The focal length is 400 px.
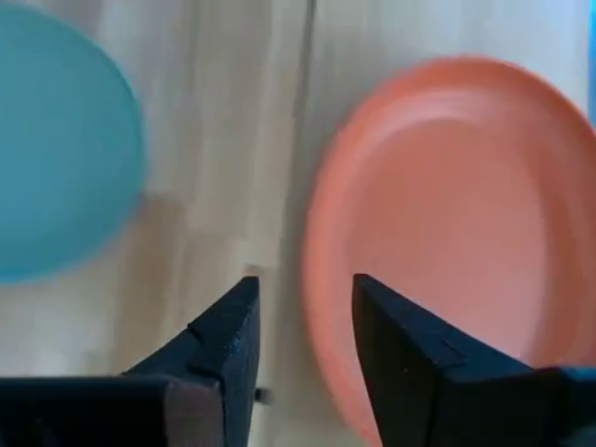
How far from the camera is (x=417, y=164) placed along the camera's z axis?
0.195 m

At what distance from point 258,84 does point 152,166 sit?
11.6cm

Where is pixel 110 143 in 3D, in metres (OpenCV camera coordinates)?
(-0.139, -0.059, 0.289)

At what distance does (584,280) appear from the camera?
0.738ft

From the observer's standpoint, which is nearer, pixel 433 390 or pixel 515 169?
pixel 433 390

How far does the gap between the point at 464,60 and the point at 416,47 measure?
0.067 metres

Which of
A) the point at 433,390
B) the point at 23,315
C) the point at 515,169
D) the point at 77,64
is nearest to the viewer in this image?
the point at 433,390

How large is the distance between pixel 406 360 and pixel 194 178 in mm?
268

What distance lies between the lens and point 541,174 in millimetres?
222

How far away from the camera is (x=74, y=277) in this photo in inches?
10.79

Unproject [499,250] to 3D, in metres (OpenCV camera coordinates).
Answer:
(0.102, 0.014, 0.212)

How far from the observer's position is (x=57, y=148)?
0.276m

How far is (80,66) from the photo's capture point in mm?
283

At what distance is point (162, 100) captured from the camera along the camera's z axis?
31.0cm

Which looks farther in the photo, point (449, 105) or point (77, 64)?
point (77, 64)

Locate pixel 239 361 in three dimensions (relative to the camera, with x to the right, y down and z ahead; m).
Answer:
(-0.010, 0.024, 0.069)

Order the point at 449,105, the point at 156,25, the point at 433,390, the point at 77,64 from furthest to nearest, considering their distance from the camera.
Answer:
1. the point at 156,25
2. the point at 77,64
3. the point at 449,105
4. the point at 433,390

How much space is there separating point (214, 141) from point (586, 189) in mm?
247

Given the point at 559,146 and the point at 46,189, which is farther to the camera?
the point at 46,189

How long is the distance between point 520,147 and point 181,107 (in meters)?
0.237

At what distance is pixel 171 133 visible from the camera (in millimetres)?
311

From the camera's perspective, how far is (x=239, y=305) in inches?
3.33

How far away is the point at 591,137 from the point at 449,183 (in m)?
0.083
